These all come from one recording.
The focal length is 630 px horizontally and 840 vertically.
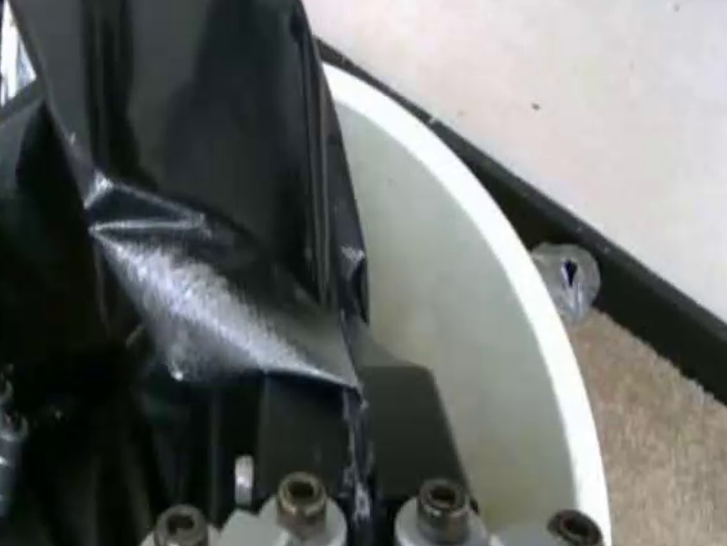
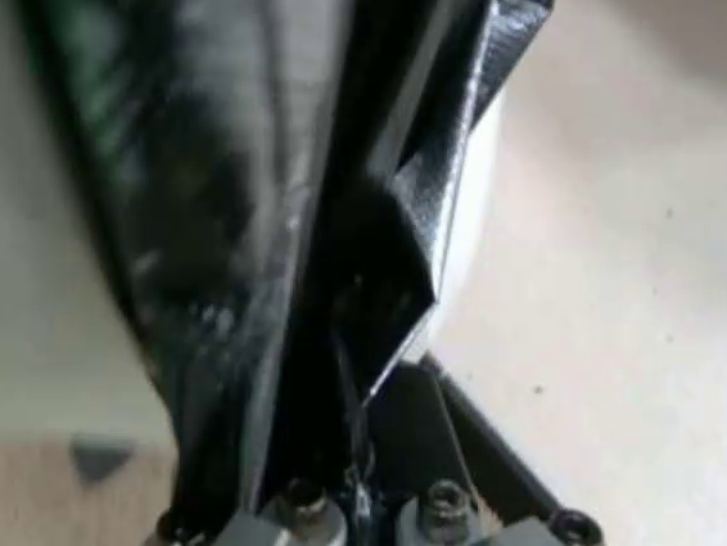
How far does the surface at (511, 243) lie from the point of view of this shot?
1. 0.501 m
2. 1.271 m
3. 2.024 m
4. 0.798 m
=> 1
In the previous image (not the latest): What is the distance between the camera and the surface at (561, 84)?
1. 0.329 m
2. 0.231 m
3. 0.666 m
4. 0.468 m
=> 4
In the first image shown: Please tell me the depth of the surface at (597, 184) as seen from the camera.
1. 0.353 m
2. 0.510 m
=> 2
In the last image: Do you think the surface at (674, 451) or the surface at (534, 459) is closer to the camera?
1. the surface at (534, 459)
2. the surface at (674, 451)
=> 2
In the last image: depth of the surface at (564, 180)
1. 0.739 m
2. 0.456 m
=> 2
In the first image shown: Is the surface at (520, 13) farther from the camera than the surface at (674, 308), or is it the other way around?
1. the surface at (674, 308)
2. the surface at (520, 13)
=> 1
